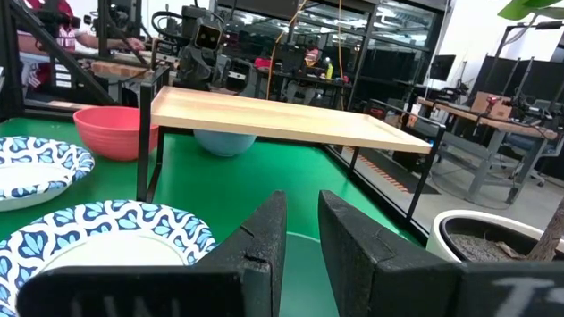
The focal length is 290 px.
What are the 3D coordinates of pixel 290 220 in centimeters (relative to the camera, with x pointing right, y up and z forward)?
(1.4, -9.4, 44.9)

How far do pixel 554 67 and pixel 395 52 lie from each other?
2.103 meters

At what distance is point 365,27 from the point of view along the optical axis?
4582mm

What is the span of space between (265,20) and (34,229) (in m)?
4.333

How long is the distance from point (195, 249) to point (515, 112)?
4001 millimetres

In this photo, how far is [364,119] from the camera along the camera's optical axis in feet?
1.791

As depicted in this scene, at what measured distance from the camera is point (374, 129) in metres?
0.476

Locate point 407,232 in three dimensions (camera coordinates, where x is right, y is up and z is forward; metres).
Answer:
(0.204, -0.121, 0.475)

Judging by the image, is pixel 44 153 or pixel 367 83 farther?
pixel 367 83

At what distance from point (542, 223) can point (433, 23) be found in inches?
135.98

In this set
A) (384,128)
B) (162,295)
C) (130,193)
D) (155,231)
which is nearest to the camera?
(162,295)

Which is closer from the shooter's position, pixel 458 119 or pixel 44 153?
pixel 44 153

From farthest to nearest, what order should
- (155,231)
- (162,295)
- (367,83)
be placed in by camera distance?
(367,83), (155,231), (162,295)

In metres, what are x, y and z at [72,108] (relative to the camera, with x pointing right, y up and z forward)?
(-0.504, 0.121, 0.694)

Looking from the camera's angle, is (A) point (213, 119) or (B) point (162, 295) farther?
(A) point (213, 119)

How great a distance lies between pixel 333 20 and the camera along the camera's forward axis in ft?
14.459

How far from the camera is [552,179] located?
4.290 metres

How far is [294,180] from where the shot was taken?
0.589 m

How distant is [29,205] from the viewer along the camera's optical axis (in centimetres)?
34.2

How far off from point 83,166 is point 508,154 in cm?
442.6

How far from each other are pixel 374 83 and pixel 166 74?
5.041 m

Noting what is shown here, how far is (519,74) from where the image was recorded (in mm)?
3670

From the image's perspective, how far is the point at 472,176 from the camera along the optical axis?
12.447 feet
